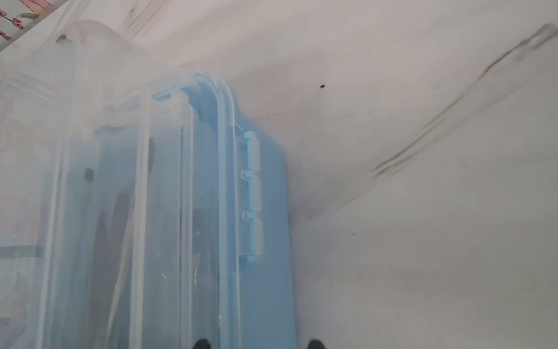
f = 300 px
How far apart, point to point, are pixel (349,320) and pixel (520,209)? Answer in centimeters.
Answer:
8.9 cm
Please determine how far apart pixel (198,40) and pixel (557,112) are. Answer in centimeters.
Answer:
23.3 cm
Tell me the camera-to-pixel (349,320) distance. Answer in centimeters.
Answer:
15.5 cm
